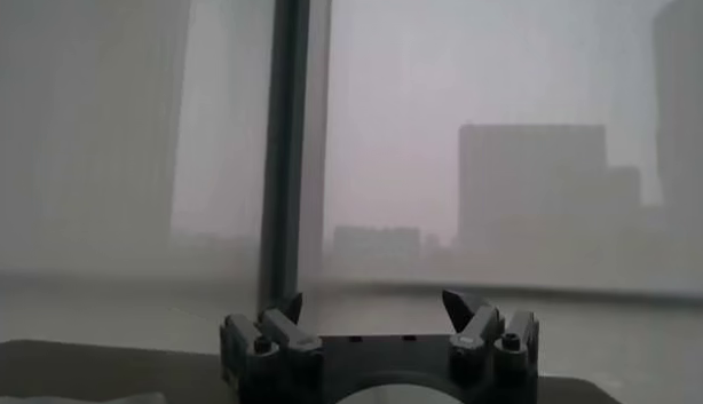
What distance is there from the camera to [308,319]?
3.155 feet

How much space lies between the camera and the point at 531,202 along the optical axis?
96.0cm

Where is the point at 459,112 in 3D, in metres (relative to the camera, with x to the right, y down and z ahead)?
(0.293, -0.241, 1.021)

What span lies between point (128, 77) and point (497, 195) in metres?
1.063

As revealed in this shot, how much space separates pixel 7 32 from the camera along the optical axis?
107.5 cm

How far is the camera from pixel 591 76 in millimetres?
997

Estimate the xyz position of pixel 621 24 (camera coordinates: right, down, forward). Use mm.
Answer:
(726, -477, 1006)

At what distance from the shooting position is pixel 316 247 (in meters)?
1.001

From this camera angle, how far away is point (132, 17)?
3.532ft

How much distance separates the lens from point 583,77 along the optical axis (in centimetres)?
99.9

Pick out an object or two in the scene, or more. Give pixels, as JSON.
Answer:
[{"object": "shirt", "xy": [80, 403]}]

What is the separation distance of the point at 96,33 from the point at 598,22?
138.7cm

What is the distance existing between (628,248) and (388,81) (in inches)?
29.28

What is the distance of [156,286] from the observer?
1007mm

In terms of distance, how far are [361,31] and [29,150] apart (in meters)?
0.987
